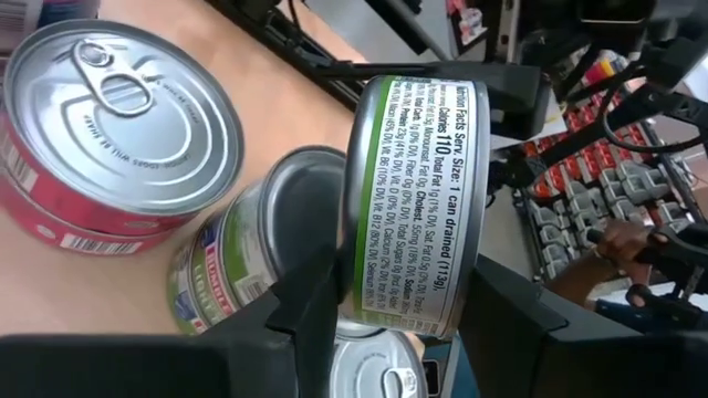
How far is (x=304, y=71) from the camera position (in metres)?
0.598

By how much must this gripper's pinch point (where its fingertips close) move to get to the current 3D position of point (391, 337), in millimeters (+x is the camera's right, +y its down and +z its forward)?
(13, 73, 134)

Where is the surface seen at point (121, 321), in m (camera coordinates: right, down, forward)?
(-0.112, 0.056, 0.169)

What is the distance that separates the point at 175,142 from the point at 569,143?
74.8 centimetres

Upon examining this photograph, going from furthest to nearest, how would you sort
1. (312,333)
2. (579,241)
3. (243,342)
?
(579,241), (312,333), (243,342)

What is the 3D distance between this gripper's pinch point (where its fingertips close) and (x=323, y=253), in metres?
0.023

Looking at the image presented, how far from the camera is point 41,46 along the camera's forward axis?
12.8cm

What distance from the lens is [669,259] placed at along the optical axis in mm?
554

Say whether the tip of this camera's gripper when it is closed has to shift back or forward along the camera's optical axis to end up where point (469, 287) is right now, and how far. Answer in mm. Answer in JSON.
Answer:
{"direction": "back", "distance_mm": 23}

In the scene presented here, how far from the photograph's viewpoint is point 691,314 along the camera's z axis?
1.806ft

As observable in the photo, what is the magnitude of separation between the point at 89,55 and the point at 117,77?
1.2 centimetres

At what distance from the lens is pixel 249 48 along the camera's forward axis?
0.533 meters

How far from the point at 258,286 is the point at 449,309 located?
77 millimetres

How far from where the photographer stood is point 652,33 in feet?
0.658

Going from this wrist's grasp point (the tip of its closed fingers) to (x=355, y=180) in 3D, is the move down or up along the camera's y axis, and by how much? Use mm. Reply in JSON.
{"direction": "up", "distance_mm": 25}

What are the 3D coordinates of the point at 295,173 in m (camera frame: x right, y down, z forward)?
(-0.026, -0.013, 0.151)

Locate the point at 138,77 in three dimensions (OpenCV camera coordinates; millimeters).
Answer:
(-92, -53, 150)

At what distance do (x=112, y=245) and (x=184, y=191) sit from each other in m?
0.049

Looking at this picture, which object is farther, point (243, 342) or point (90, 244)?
point (90, 244)

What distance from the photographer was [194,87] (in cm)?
16.8

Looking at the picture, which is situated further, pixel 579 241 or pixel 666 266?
pixel 579 241

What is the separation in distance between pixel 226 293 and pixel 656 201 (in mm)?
3797

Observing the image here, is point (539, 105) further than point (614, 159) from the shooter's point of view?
No

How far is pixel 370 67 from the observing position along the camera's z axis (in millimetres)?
602

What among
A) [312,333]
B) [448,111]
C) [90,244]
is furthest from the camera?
[90,244]

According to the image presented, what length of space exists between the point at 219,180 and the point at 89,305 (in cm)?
8.3

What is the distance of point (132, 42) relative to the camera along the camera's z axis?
152 mm
